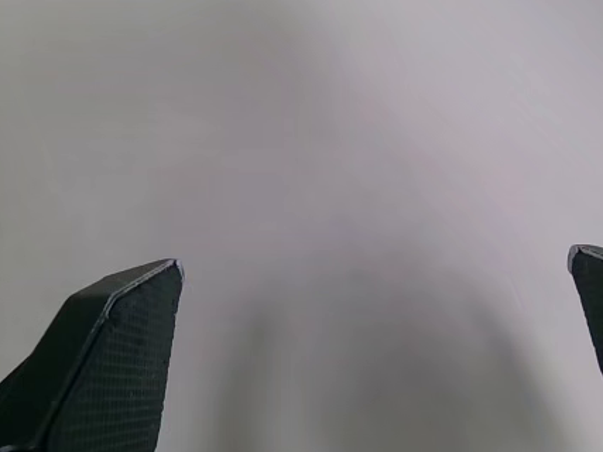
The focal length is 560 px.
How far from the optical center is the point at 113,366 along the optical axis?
7.1 cm

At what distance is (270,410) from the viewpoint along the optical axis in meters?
0.140

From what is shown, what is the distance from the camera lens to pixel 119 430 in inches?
2.86

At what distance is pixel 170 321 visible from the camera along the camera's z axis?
0.097 metres

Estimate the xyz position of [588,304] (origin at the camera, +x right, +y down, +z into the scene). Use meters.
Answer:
(0.051, 0.014, 0.096)

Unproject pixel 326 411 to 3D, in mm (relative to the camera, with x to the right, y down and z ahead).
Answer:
(7, 48, 144)

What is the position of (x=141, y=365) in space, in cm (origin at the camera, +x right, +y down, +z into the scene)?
(-2.3, 2.0, 8.2)

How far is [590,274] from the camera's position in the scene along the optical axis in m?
0.094

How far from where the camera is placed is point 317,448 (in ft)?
0.451

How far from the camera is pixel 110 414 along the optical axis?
70 mm

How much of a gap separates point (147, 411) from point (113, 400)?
14mm

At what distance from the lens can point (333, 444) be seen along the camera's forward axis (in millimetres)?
139

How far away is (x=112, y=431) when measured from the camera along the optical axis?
0.070 metres

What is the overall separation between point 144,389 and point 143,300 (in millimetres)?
13
